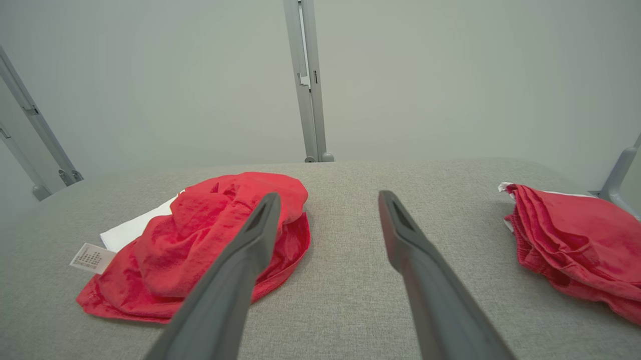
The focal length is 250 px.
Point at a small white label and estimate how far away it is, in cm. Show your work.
Position in the image: (92, 259)
Opposite edges: (89, 270), (97, 246)
Size in the image = sqrt((97 - 89)^2 + (270 - 246)^2) = 25 px
Physical size ≈ 2.5 cm
Distance from the camera = focal length * physical size / size in the image = 250 * 2.5 / 25 = 25.0 cm
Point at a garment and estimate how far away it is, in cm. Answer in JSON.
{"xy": [138, 291], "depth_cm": 24.6}
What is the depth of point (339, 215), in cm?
34.3
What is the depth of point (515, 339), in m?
0.197
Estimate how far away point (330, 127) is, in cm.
78.9
